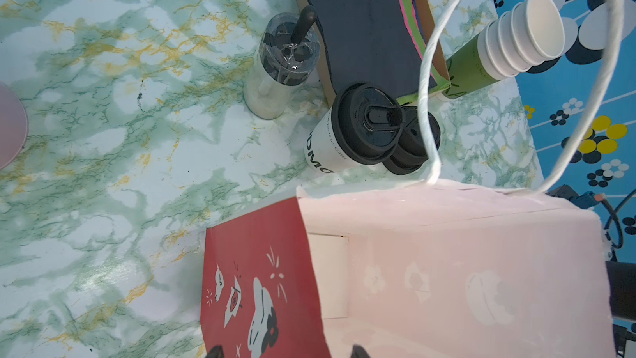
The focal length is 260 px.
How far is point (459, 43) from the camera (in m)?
0.54
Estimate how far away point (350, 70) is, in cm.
34.2
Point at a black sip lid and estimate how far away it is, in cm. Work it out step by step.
Location: (367, 113)
Edges: (339, 144), (395, 100)
Size in pixels = sqrt((395 - 339)^2 + (144 - 100)^2) = 71 px
Actual size ≈ 8.1 cm
Depth = focal length * actual size / size in pixels = 260 * 8.1 / 71 = 29.7 cm
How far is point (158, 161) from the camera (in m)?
0.31
